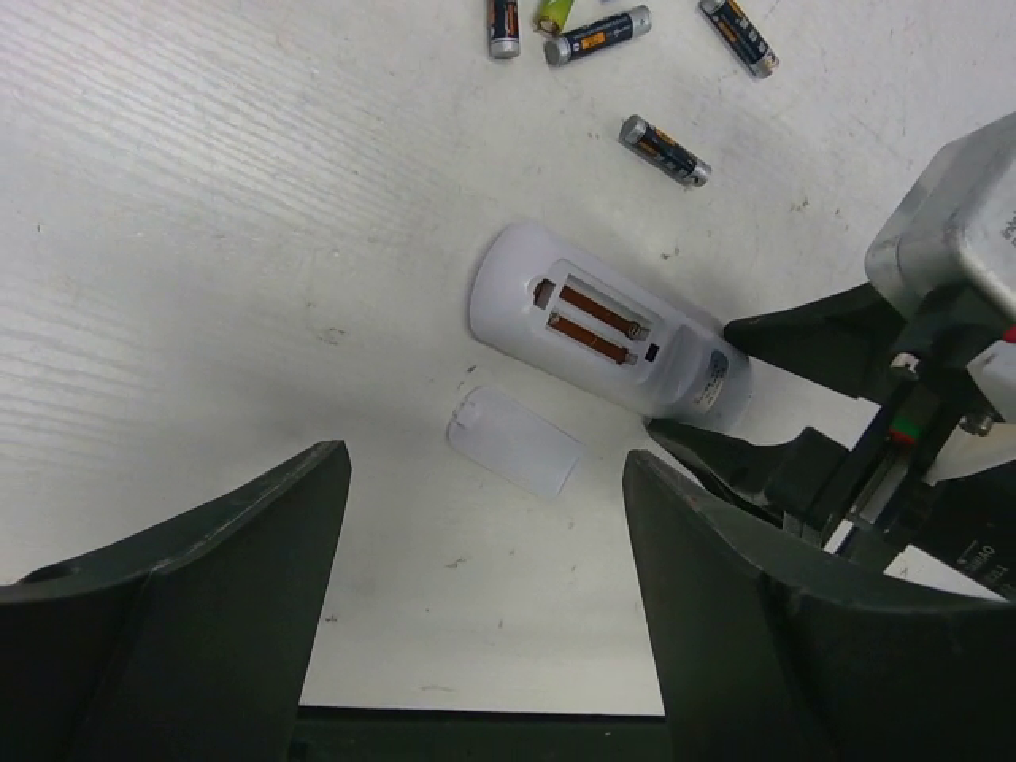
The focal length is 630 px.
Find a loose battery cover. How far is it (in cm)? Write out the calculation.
Position in the image: (511, 442)
Endpoints: (494, 472), (531, 411)
Span in the image = √((531 − 494)² + (472 − 411)²) = 71 px
True span ≈ 2.8 cm
Distance = focal length × true span ÷ span in the image = 630 × 2.8 ÷ 71 = 24.8 cm
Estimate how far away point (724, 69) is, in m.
0.256
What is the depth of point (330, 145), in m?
0.197
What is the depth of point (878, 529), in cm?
16.3
